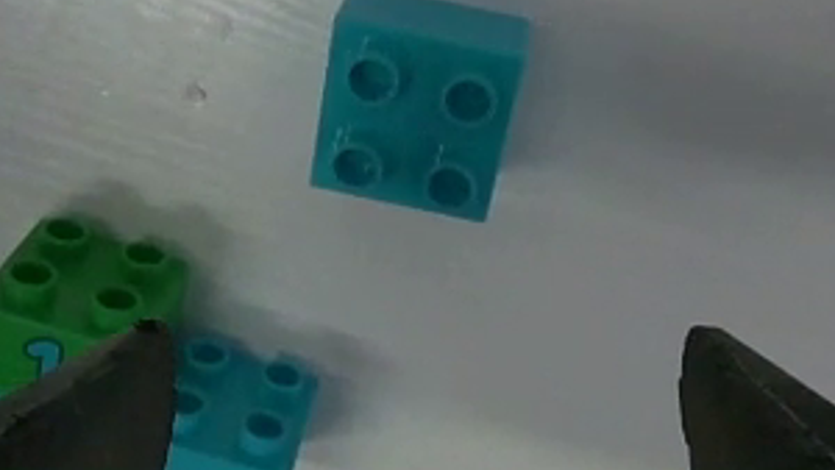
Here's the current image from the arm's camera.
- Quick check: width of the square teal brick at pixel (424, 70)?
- Something like 31 mm.
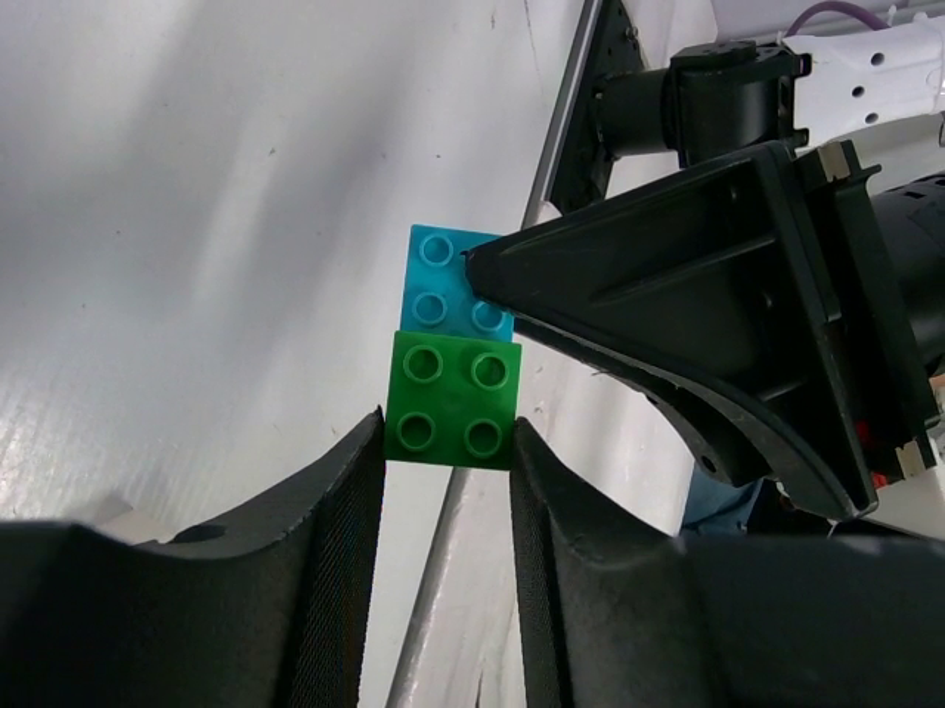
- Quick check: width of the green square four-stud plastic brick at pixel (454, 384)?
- Something like 31 mm.
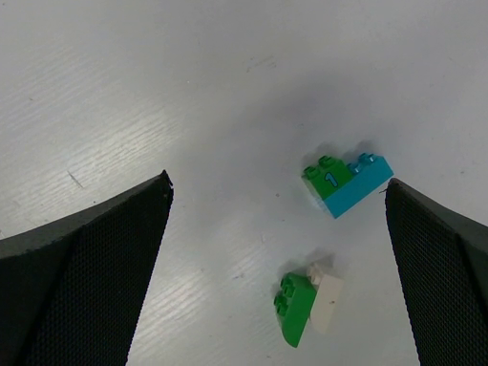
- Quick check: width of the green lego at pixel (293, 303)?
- Something like 32 mm.
